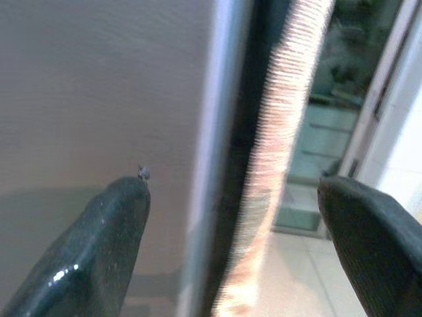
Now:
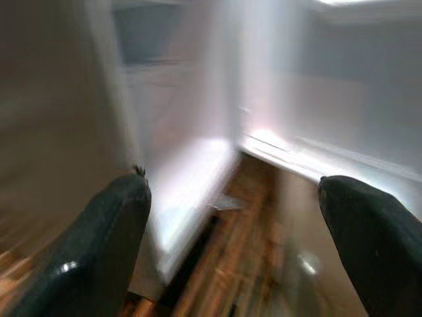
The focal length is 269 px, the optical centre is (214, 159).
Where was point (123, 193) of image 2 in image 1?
on the gripper
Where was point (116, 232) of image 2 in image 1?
on the gripper
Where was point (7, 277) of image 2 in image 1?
out of view
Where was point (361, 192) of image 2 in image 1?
on the gripper
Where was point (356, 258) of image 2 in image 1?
on the gripper
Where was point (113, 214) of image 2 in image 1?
on the gripper
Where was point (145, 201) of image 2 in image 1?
on the gripper
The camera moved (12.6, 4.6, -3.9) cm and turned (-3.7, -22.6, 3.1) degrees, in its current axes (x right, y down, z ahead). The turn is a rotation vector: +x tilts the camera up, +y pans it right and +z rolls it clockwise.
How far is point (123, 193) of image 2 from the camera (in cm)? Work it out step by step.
Same point in image 1: it moves with the camera, so can't triangulate
Depth by eye ≈ 7.6 cm
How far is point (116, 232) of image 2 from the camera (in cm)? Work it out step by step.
Same point in image 1: it moves with the camera, so can't triangulate
Depth by eye ≈ 6.7 cm
